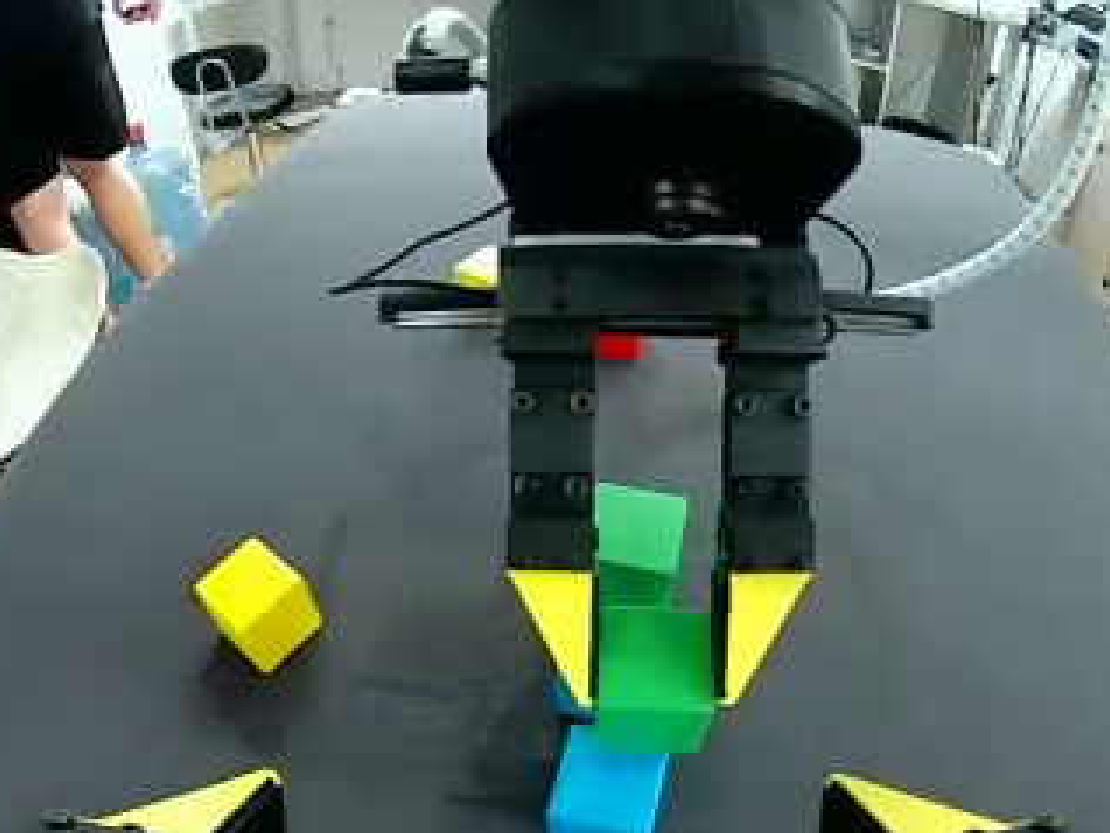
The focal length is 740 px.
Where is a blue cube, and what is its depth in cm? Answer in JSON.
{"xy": [604, 799], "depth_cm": 19.8}
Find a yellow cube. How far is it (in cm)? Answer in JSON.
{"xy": [253, 596], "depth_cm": 24.7}
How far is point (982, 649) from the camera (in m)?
0.258
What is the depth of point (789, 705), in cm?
24.8
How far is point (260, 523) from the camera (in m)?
0.303
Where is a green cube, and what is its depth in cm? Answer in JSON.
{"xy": [660, 673], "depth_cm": 18.8}
